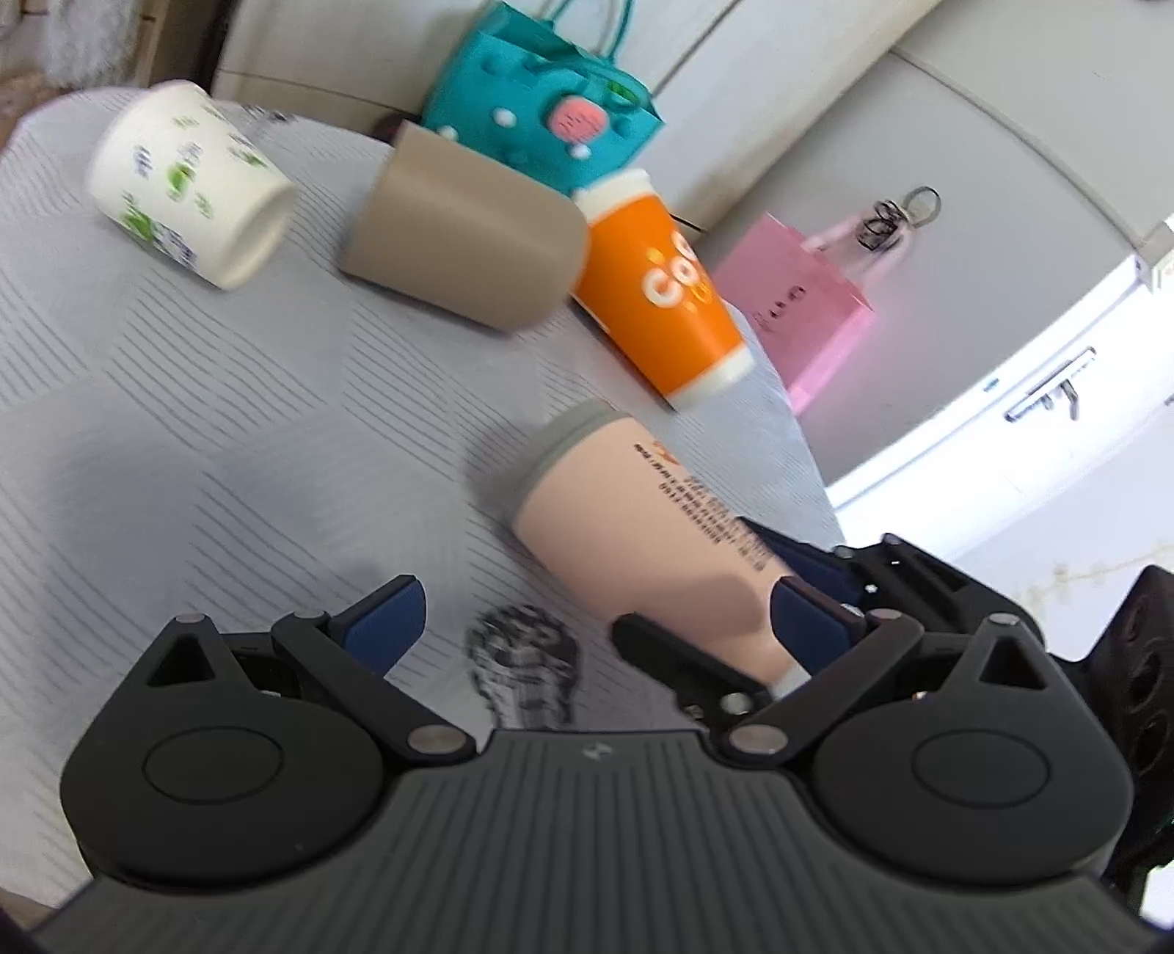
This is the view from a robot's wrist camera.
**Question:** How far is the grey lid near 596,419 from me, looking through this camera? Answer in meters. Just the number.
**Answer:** 0.182

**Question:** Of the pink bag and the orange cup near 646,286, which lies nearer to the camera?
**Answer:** orange cup

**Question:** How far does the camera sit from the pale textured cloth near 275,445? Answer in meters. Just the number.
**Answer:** 0.171

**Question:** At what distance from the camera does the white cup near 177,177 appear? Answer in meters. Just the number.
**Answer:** 0.139

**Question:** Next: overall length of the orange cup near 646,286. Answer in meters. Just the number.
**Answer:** 0.137

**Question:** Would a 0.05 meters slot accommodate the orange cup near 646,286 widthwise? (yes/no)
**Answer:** No

